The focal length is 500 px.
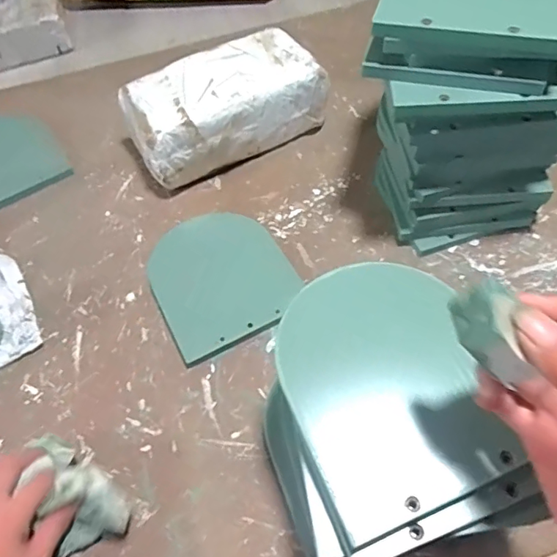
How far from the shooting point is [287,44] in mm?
641

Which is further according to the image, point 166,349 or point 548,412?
point 166,349

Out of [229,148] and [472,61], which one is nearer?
[472,61]

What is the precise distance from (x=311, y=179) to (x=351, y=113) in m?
0.143

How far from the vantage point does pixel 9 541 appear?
363 millimetres

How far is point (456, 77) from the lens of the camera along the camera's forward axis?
1.381 feet

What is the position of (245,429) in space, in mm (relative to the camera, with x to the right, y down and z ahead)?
(-31, 143, 471)

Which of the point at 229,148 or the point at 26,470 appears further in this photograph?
the point at 229,148

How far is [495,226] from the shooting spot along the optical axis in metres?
0.572

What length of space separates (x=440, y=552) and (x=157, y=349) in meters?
0.321

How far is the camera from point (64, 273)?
0.589 meters

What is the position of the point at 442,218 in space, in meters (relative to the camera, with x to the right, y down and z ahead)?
(0.180, -0.067, 0.550)

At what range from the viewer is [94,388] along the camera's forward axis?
20.03 inches

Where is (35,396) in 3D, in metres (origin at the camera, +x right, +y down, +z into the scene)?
(-0.246, 0.119, 0.506)

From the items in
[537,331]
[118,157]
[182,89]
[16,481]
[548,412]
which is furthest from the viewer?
[118,157]

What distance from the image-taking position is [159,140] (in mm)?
572

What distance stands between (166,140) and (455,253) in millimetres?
355

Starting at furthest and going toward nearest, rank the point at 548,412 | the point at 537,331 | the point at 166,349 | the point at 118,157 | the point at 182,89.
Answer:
the point at 118,157 > the point at 182,89 > the point at 166,349 > the point at 548,412 > the point at 537,331

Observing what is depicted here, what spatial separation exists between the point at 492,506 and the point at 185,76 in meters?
0.547

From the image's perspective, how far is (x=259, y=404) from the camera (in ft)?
1.589

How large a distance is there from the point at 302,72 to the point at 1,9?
0.553 m

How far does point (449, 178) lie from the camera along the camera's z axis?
1.649 ft

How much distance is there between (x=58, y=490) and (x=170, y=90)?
1.447 feet
